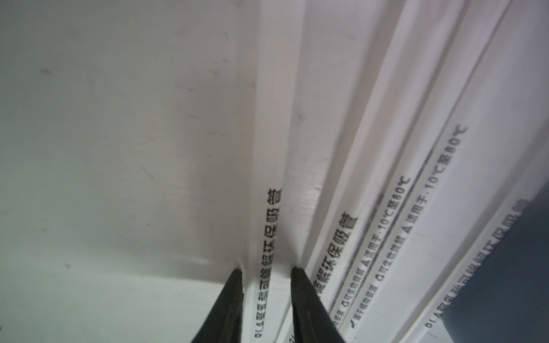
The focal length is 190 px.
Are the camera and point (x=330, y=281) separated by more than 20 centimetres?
Nope
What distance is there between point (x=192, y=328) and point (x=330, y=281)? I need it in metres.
~0.081 metres
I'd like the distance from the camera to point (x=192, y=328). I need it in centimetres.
10.8 centimetres, roughly.
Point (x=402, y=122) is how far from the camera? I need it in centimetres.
About 7.0 centimetres from the camera.
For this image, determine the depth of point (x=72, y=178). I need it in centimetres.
The depth is 6.7 centimetres.
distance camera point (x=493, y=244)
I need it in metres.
0.100 metres.
